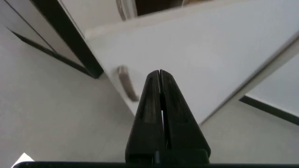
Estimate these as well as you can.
Q: Can you tell how far the spot at (230,111) is from the camera (cm)? Answer in a sentence.
A: The distance from the camera to the spot at (230,111) comes out to 81.1 centimetres.
Q: What's the distance to the spot at (69,159) from the camera position (cm)? Answer in a sentence.
A: From the lens, the spot at (69,159) is about 82.6 centimetres away.
Q: If you stretched a string from the spot at (69,159) straight to the spot at (230,111), how long would it be (cm)? Answer in a sentence.
A: The distance from the spot at (69,159) to the spot at (230,111) is 90.5 centimetres.
